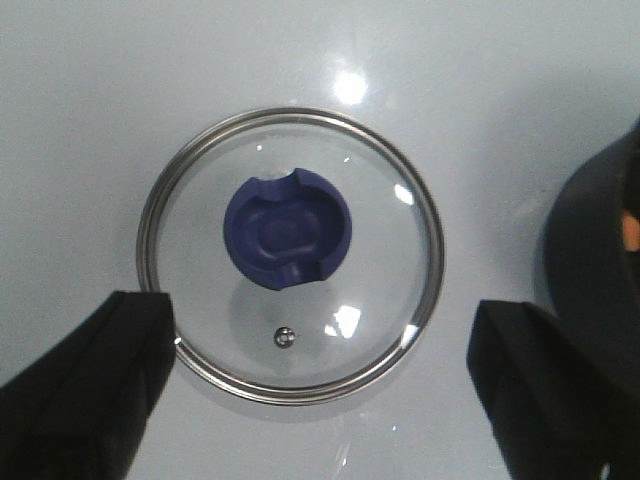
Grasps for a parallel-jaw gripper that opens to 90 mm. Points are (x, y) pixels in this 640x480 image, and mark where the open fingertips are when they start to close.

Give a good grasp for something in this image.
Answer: [[213, 258], [366, 221]]

